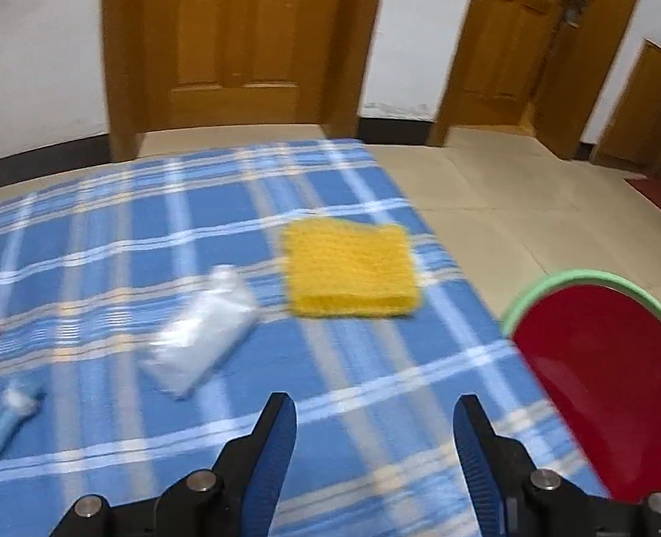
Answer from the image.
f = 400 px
A string stretched from pixel (600, 123) to pixel (402, 455) would measure 241.3 centimeters.
The camera is separated from pixel (351, 7) by 126.5 centimeters.
Between pixel (469, 431) and pixel (285, 204), the more distant from the lens is pixel (285, 204).
Pixel (600, 123) is more remote from the camera than pixel (248, 482) by 175.2 centimeters.
Between pixel (593, 173) and pixel (402, 455), the object deeper in the scene is pixel (593, 173).
The actual distance between pixel (351, 7) and pixel (469, 431) is close to 154.5 centimeters.
Pixel (285, 204) lies at a distance from pixel (248, 482) of about 25.8 centimeters.
